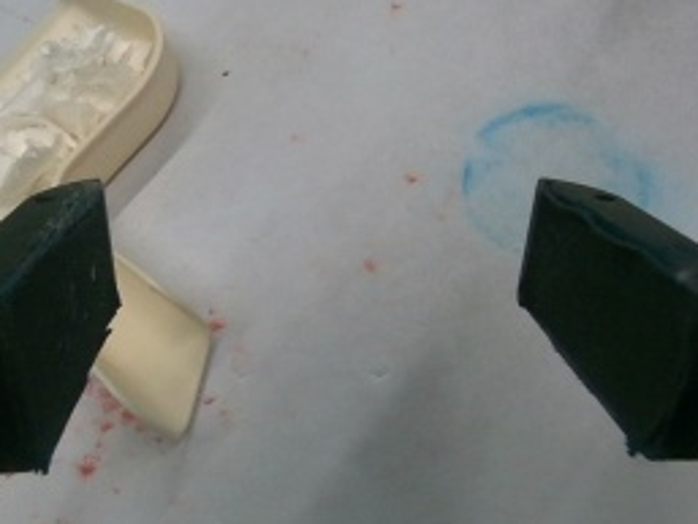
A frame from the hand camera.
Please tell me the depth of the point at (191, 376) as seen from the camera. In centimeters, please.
15.8 cm
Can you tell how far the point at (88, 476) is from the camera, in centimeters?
15.1 cm
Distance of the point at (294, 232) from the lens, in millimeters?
173 mm
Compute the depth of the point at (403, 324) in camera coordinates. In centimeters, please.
15.3 cm
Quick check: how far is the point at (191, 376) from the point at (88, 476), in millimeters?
38 mm
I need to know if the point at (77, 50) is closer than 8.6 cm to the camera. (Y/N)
N
